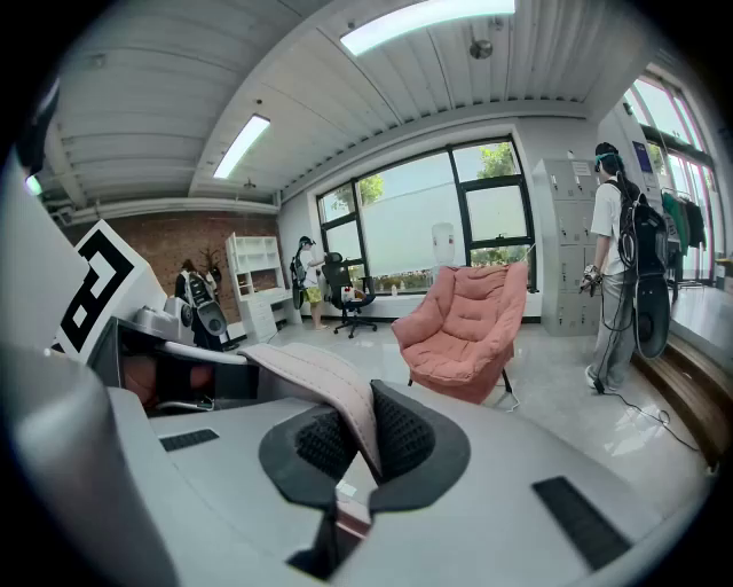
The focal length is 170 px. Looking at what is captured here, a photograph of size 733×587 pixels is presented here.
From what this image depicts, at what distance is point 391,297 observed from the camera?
111.62 inches

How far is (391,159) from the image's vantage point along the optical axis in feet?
7.748

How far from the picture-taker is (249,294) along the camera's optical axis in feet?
9.587

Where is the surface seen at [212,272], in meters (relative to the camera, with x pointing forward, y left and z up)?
(2.362, 2.713, 0.398)

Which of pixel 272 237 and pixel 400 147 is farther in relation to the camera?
pixel 272 237

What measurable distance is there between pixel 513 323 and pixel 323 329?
276.8 centimetres

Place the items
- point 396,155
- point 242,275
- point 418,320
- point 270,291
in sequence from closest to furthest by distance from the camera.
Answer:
point 418,320, point 396,155, point 242,275, point 270,291

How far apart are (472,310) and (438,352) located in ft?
1.280

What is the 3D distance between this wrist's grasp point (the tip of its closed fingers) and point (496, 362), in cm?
78.0

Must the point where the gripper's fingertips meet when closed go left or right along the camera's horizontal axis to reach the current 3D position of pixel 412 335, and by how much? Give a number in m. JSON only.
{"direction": "right", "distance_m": 0.252}

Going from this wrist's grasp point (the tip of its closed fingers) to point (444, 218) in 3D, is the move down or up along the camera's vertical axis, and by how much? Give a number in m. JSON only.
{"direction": "up", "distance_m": 1.188}

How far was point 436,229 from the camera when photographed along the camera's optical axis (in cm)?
193.6

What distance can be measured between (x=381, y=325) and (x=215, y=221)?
3.472 metres

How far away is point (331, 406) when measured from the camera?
8.1 cm

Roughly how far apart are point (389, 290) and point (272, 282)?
251.2cm

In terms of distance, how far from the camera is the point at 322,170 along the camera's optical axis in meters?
2.642

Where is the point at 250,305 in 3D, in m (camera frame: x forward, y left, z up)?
(2.593, 2.034, -0.168)

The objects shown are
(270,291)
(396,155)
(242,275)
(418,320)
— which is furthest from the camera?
(270,291)

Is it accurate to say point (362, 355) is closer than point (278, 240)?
Yes

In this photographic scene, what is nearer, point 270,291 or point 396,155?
point 396,155

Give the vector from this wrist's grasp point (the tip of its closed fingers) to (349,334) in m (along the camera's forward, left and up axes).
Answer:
(2.404, 0.303, -0.514)

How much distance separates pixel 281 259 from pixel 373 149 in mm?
2958

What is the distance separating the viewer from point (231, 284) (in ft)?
8.866

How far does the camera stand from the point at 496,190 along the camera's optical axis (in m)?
1.874

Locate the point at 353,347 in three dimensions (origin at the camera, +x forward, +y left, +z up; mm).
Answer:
(2201, 230, -680)

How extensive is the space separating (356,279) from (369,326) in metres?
0.938

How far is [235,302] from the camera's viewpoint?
276.4 cm
